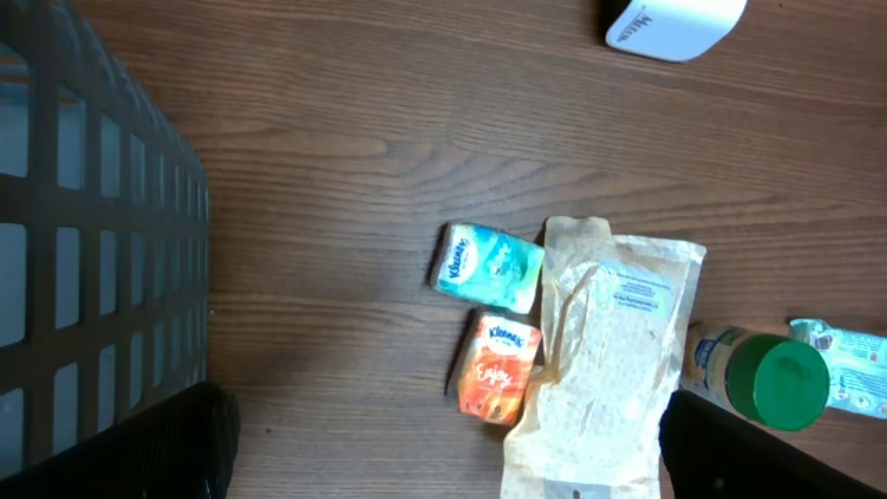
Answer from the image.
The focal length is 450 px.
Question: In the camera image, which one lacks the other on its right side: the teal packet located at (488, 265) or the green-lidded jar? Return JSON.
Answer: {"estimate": "the green-lidded jar"}

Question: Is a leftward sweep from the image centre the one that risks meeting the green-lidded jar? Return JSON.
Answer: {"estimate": "no"}

